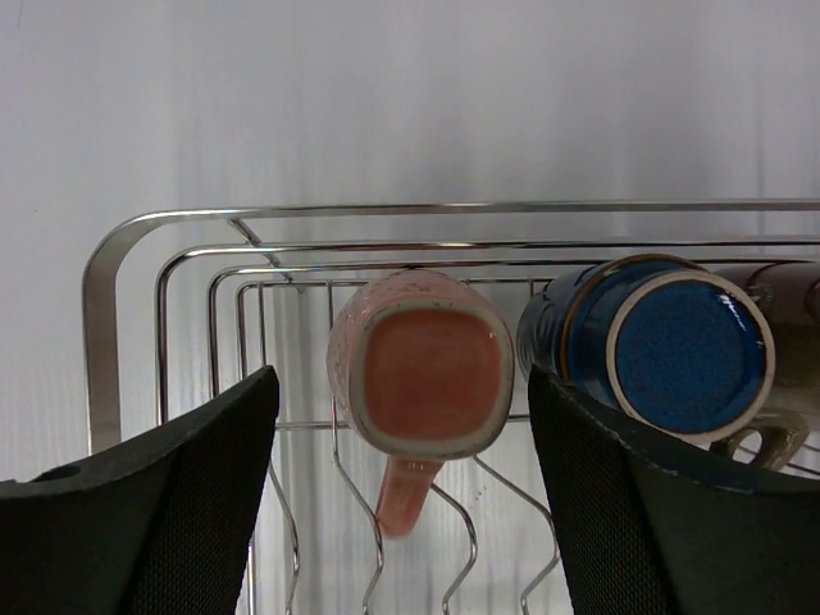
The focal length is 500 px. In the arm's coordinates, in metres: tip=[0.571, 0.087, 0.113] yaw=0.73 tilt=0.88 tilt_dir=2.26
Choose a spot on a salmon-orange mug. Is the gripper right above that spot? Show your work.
Salmon-orange mug: pixel (419, 351)
Going straight down, the gripper lands at: (401, 378)
Error right in the picture ~ 0.003 m
Error up in the picture ~ 0.009 m
Picture right, in the arm's axes = (cos(yaw), sin(yaw)) = (cos(0.73), sin(0.73)) = (0.745, 0.667)
Picture up, in the arm's axes = (-sin(yaw), cos(yaw)) = (-0.667, 0.745)
Move = error right * picture right + error up * picture up = 0.003 * (0.745, 0.667) + 0.009 * (-0.667, 0.745) = (-0.004, 0.009) m
Goal = tip + move = (0.571, 0.087) + (-0.004, 0.009) = (0.567, 0.096) m
Length of the move = sqrt((-0.004)**2 + 0.009**2) = 0.010 m
Lined up (within 0.02 m)? 0.010 < 0.02, so yes
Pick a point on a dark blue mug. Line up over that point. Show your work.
Dark blue mug: pixel (650, 333)
Going straight down, the gripper lands at: (401, 378)
Error right in the picture ~ 0.071 m
Error up in the picture ~ 0.013 m
Picture right, in the arm's axes = (cos(yaw), sin(yaw)) = (cos(0.73), sin(0.73)) = (0.745, 0.667)
Picture up, in the arm's axes = (-sin(yaw), cos(yaw)) = (-0.667, 0.745)
Move = error right * picture right + error up * picture up = 0.071 * (0.745, 0.667) + 0.013 * (-0.667, 0.745) = (0.044, 0.057) m
Goal = tip + move = (0.571, 0.087) + (0.044, 0.057) = (0.615, 0.144) m
Length of the move = sqrt(0.044**2 + 0.057**2) = 0.072 m
Lined up already (within 0.02 m)? 0.072 >= 0.02, so no
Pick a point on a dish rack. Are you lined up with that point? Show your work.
Dish rack: pixel (265, 301)
Going straight down, the gripper lands at: (401, 378)
Error right in the picture ~ -0.062 m
Error up in the picture ~ 0.026 m
Picture right, in the arm's axes = (cos(yaw), sin(yaw)) = (cos(0.73), sin(0.73)) = (0.745, 0.667)
Picture up, in the arm's axes = (-sin(yaw), cos(yaw)) = (-0.667, 0.745)
Move = error right * picture right + error up * picture up = -0.062 * (0.745, 0.667) + 0.026 * (-0.667, 0.745) = (-0.064, -0.022) m
Goal = tip + move = (0.571, 0.087) + (-0.064, -0.022) = (0.507, 0.065) m
Length of the move = sqrt((-0.064)**2 + (-0.022)**2) = 0.068 m
Lined up (within 0.02 m)? 0.068 >= 0.02, so no
